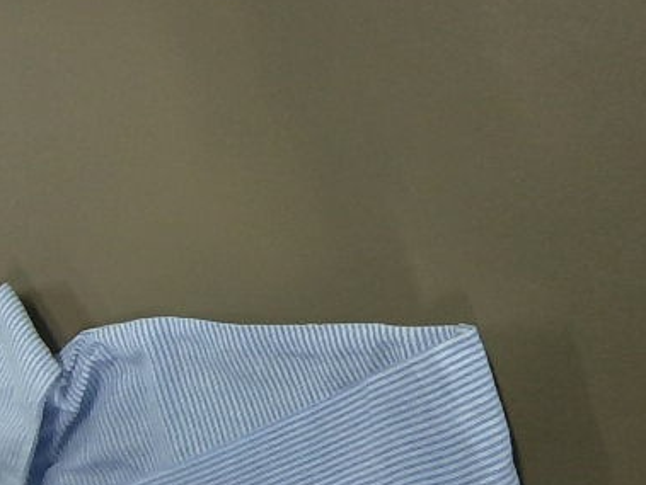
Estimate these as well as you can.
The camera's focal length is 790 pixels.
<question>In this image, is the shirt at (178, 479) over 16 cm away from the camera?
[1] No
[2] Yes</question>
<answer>2</answer>
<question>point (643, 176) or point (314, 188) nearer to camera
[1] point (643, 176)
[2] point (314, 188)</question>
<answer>1</answer>
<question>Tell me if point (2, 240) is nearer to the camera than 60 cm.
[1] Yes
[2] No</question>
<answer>1</answer>
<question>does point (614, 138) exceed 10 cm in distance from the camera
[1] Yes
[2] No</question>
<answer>1</answer>
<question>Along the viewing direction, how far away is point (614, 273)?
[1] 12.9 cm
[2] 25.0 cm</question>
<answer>2</answer>
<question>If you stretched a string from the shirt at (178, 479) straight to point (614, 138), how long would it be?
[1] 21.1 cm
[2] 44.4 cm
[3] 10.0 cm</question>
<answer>1</answer>
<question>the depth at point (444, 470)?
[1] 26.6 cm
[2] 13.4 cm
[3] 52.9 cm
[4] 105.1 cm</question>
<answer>1</answer>
